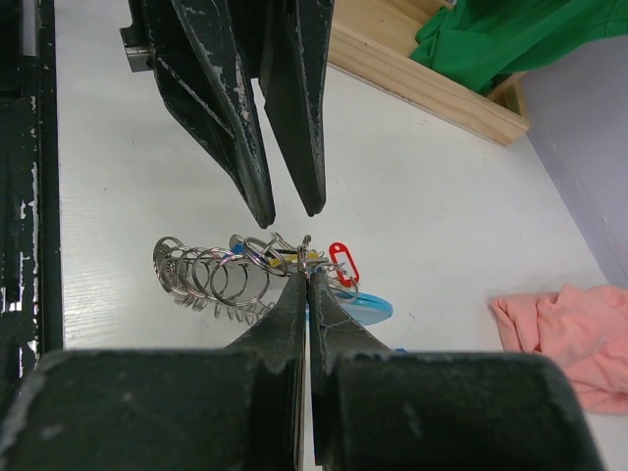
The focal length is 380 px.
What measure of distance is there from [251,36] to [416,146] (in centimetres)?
40.1

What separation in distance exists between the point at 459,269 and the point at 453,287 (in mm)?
30

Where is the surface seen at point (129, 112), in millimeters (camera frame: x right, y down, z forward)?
(-176, -118, 362)

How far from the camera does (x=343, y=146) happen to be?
463mm

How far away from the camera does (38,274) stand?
273mm

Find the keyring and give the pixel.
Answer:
(215, 270)

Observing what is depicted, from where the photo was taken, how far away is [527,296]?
450 mm

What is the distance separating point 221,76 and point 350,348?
0.318ft

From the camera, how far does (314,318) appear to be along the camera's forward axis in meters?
0.10

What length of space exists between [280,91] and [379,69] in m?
0.41

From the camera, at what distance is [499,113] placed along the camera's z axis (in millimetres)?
559

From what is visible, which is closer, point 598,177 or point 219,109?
point 219,109

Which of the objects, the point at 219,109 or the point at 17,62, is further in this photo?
the point at 17,62

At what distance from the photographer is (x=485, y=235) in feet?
1.65

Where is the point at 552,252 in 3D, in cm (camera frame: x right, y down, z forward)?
(34.5, 2.3, 54.8)

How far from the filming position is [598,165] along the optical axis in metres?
0.59

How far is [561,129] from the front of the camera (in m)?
0.64

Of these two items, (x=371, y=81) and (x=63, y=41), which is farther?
(x=371, y=81)
